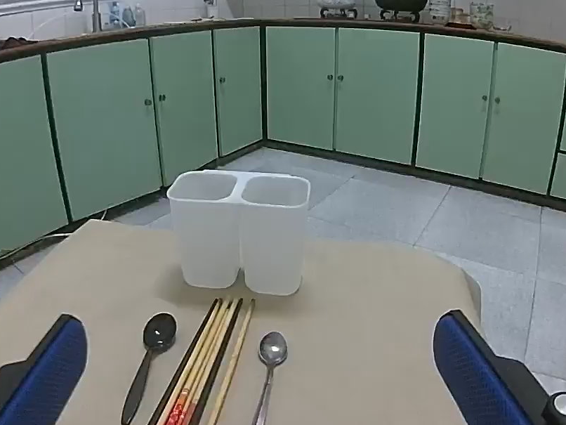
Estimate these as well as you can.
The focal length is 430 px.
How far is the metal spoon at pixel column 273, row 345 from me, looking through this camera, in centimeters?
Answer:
40.7 centimeters
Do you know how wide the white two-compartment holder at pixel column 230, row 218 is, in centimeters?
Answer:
14.6 centimeters
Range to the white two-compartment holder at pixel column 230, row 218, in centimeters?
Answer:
45.3 centimeters
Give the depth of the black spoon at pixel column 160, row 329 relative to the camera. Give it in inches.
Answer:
16.5 inches
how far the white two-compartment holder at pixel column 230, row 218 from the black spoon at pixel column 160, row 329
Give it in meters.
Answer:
0.138 meters
